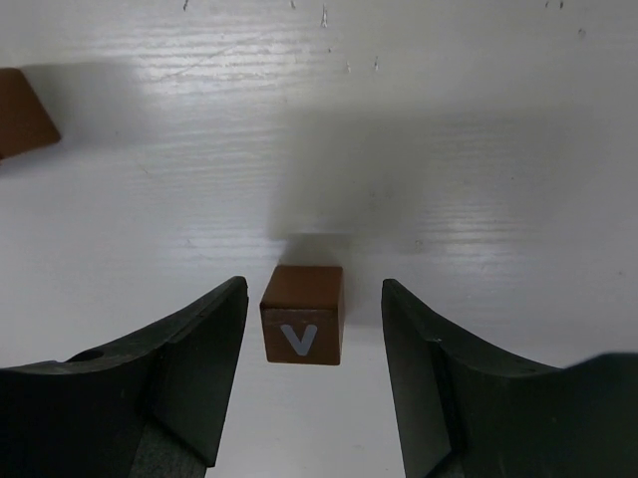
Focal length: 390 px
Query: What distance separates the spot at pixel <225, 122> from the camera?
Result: 147 mm
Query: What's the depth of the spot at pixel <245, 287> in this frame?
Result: 148 mm
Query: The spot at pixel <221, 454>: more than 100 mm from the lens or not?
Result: Yes
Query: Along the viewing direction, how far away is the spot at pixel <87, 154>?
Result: 158 mm
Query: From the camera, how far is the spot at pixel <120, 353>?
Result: 77 mm
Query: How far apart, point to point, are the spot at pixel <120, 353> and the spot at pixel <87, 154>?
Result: 114 mm
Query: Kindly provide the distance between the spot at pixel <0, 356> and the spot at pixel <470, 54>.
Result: 278 mm
